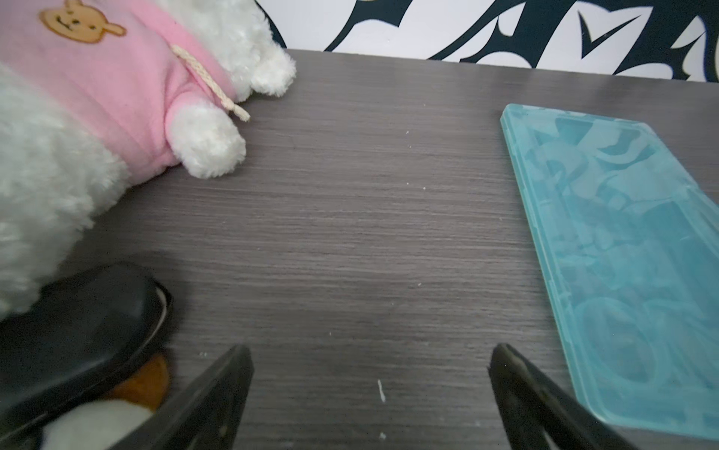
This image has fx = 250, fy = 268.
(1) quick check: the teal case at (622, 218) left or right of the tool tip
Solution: right
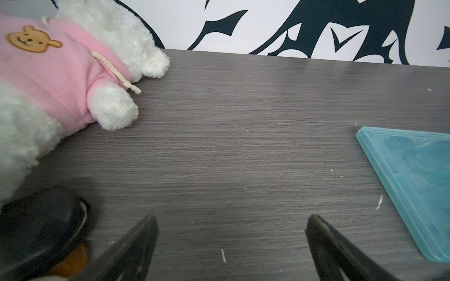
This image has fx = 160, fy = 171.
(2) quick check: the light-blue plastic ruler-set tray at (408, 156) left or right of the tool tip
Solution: right
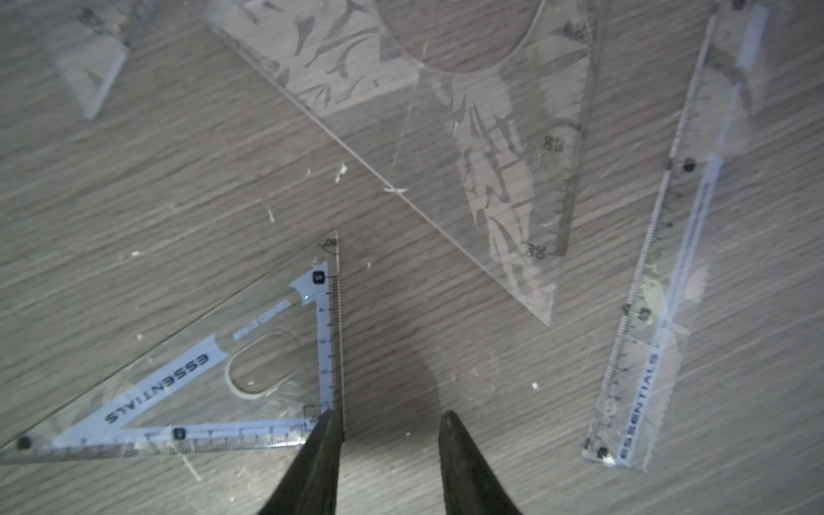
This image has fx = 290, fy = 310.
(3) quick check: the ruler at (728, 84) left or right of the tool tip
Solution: right
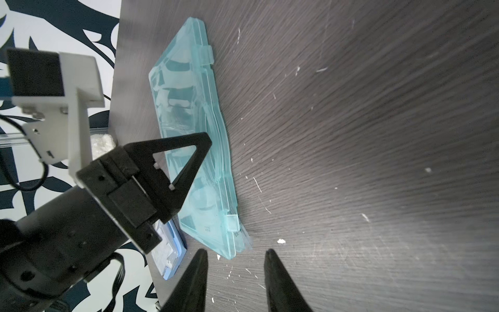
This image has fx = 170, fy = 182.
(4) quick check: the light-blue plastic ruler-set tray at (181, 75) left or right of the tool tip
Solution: left
